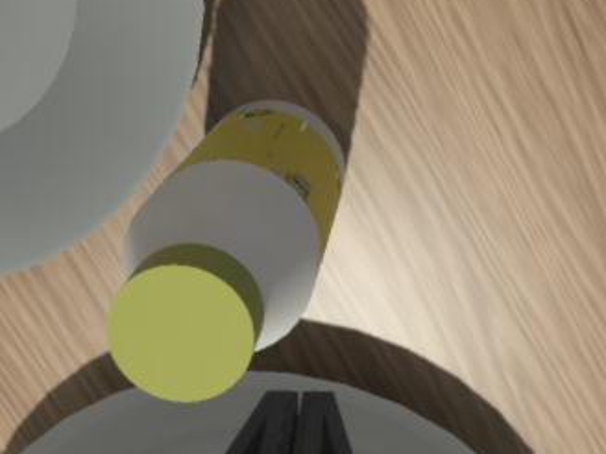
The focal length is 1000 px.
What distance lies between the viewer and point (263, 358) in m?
0.343

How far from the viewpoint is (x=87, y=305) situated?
0.344m

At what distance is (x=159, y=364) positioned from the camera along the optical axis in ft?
0.675

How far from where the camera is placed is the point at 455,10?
0.978 ft

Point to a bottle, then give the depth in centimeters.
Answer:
(226,251), 21.3 centimeters

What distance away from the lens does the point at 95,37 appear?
30.7 cm

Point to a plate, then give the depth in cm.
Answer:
[15,52], 31.5 cm
